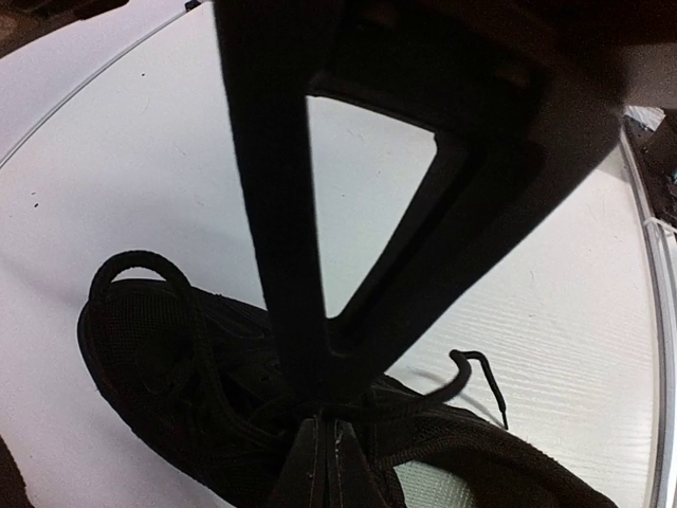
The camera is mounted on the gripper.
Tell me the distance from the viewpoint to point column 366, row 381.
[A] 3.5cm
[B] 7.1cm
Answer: B
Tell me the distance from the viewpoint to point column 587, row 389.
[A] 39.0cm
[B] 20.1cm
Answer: B
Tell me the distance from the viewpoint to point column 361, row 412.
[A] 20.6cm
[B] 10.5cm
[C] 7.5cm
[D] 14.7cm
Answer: B
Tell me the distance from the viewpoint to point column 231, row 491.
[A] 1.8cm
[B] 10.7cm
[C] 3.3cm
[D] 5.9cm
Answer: B
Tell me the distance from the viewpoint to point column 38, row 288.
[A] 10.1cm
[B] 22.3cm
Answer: B
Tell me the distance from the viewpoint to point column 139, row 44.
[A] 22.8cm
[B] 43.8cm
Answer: B
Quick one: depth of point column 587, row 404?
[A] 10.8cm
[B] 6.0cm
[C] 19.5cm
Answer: C
